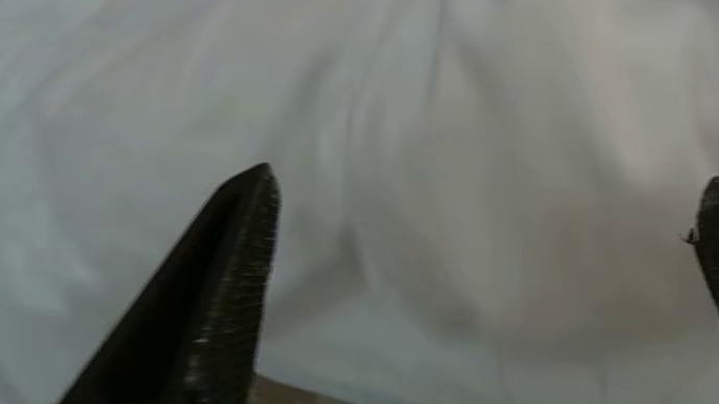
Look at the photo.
Comparing point 577,332 and point 105,266, the more distant object is point 105,266.
Comparing point 142,204 and point 594,322, the more distant object is point 142,204.
Comparing point 355,305 and point 582,399, the more distant object is point 355,305.
The camera's distance to point 685,352 comes out to 35 centimetres.
From point 142,204 to point 105,266 it is 5 centimetres.
